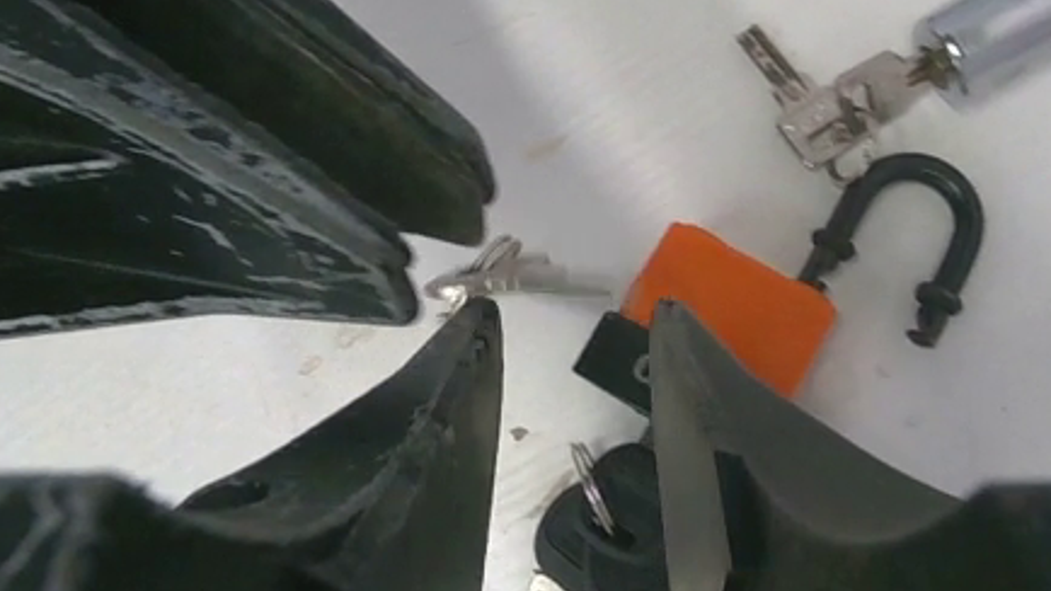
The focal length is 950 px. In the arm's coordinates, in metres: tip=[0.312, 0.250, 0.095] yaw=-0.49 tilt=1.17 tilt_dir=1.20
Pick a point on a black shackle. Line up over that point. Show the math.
Black shackle: at (938, 299)
Where the gripper would land: (665, 373)
Offset right in the image ≈ 0.062 m
Offset up in the image ≈ 0.014 m
Image right, in the arm's axes = (cos(yaw), sin(yaw)) = (cos(-0.49), sin(-0.49)) = (0.882, -0.471)
Image up, in the arm's axes = (-sin(yaw), cos(yaw)) = (0.471, 0.882)
Move = offset right × image right + offset up × image up = 0.062 × (0.882, -0.471) + 0.014 × (0.471, 0.882) = (0.061, -0.017) m
New position = tip + move = (0.312, 0.250) + (0.061, -0.017) = (0.373, 0.233) m
Length of the move = √(0.061² + (-0.017)²) = 0.063 m
Lined up before moving (within 0.02 m)? 0.063 ≥ 0.02, so no
